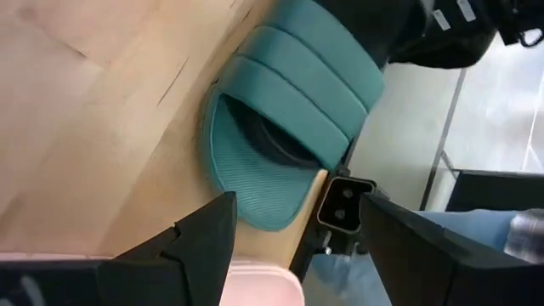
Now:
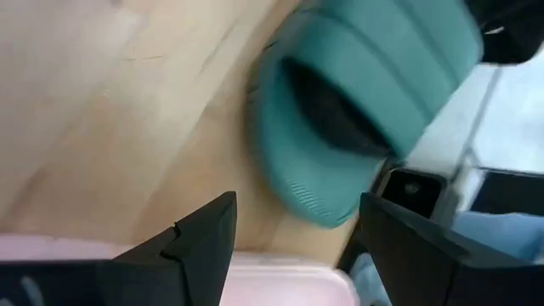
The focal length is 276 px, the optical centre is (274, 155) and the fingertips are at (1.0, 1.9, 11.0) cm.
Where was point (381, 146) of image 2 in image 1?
[312, 160]
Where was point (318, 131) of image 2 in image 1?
[259, 150]
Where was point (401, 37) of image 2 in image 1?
[316, 75]
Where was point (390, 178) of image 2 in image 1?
[331, 186]
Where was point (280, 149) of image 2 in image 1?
[226, 167]
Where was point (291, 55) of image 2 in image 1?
[228, 92]
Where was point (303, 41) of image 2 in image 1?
[236, 79]
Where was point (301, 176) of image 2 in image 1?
[246, 188]
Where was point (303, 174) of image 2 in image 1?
[249, 187]
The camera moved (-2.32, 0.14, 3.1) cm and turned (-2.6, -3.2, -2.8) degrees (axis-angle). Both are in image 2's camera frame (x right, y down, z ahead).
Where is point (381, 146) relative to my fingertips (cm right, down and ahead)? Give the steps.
Match in image 1: (312, 160)
Lens distortion: small
Corrected for the turn = (312, 160) rotated by (2.6, 3.2, 2.8) degrees = (328, 150)
Parallax in x = 328 - 381 = -53 px
Pixels from centre = 328 - 274 = 54 px
Depth = (focal length · move right - pixels from centre · move ahead) / parallax = (276 · (-2.32) - 54 · 3.1) / (-53) = (-640.32 - 167.4) / (-53) = -807.72 / (-53) = 15.2 cm
Right of the camera = (x - centre x) · depth / focal length = (381 - 274) · 15.2 / 276 = 5.9 cm
Down from the camera = (y - centre y) · depth / focal length = (146 - 155) · 15.2 / 276 = -0.5 cm
From the fingertips = (right, down, depth) - fingertips = (5.9, -0.5, 15.2) - (1.0, 1.9, 11.0) = (4.9, -2.4, 4.2) cm
Between the fingers? no
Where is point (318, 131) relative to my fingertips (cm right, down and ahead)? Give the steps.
Match in image 1: (259, 150)
Lens distortion: small
Corrected for the turn = (259, 150) rotated by (2.6, 3.2, 2.8) degrees = (275, 137)
Parallax in x = 275 - 318 = -43 px
Pixels from centre = 275 - 274 = 1 px
Depth = (focal length · move right - pixels from centre · move ahead) / parallax = (276 · (-2.32) - 1 · 3.1) / (-43) = (-640.32 - 3.1) / (-43) = -643.42 / (-43) = 15.0 cm
Right of the camera = (x - centre x) · depth / focal length = (318 - 274) · 15.0 / 276 = 2.4 cm
Down from the camera = (y - centre y) · depth / focal length = (131 - 155) · 15.0 / 276 = -1.3 cm
From the fingertips = (right, down, depth) - fingertips = (2.4, -1.3, 15.0) - (1.0, 1.9, 11.0) = (1.4, -3.2, 4.0) cm
Between the fingers? no
